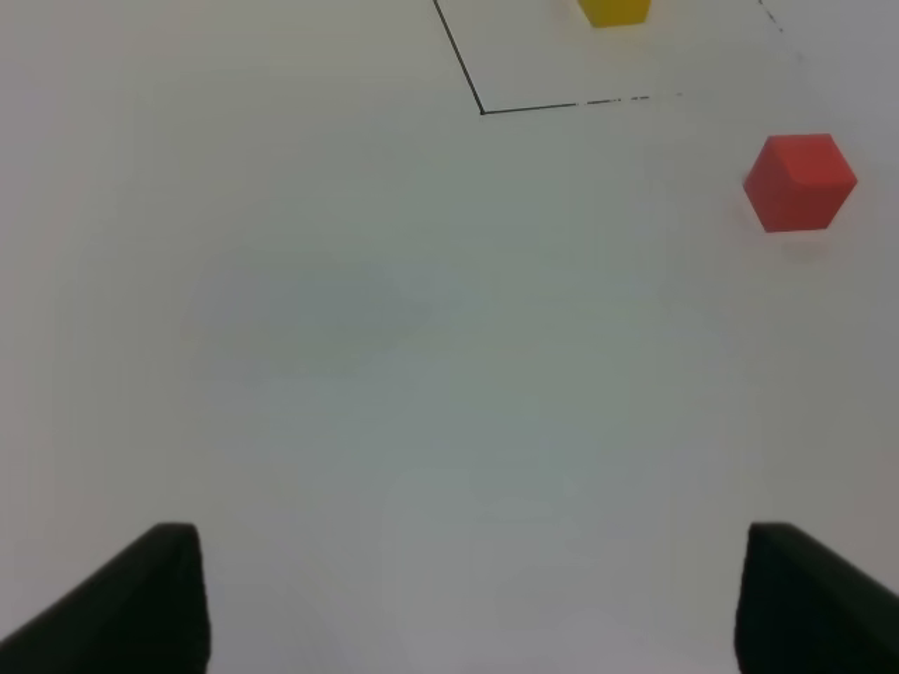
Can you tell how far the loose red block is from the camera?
Around 45.1 cm.

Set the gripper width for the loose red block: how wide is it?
That'd be about 6.3 cm.

